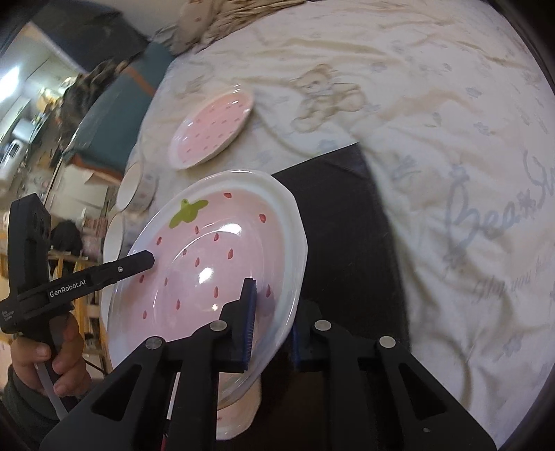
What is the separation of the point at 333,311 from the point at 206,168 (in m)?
0.276

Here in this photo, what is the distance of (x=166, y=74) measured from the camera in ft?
2.373

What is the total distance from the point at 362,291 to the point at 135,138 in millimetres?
730

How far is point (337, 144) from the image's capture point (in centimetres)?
21.4

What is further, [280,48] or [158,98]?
[158,98]

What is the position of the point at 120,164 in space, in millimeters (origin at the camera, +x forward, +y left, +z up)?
(481, 425, 189)

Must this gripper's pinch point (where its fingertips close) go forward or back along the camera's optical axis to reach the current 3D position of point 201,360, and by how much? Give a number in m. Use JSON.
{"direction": "back", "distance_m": 0.072}

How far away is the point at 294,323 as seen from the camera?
0.086m

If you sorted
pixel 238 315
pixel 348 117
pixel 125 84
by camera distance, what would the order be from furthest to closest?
pixel 125 84 > pixel 348 117 > pixel 238 315

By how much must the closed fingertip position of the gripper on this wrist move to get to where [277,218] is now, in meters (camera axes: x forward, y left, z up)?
(0.001, -0.004, 0.044)

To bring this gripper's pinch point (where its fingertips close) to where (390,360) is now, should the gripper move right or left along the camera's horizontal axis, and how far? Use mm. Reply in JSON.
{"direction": "right", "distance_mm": 41}

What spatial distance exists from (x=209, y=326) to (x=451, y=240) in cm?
18.1

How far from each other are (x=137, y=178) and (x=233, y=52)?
44.3 centimetres

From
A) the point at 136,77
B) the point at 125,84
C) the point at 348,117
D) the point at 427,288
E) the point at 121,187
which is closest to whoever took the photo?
the point at 427,288

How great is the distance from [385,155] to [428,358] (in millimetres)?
191

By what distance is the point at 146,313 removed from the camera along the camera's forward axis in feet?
0.572

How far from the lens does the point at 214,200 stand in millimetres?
175

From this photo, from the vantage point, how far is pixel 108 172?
46.4 cm

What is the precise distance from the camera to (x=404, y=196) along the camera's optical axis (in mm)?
161

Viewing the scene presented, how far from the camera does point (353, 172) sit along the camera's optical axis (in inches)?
7.73

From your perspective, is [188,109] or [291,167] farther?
[188,109]

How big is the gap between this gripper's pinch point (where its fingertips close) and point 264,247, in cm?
2.8

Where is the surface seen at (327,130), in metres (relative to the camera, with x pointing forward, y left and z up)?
(0.226, -0.069, 0.119)

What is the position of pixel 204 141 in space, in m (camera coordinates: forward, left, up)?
(0.351, 0.116, 0.161)

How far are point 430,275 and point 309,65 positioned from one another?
336 mm

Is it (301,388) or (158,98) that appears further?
(158,98)

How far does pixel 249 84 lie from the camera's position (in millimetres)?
331
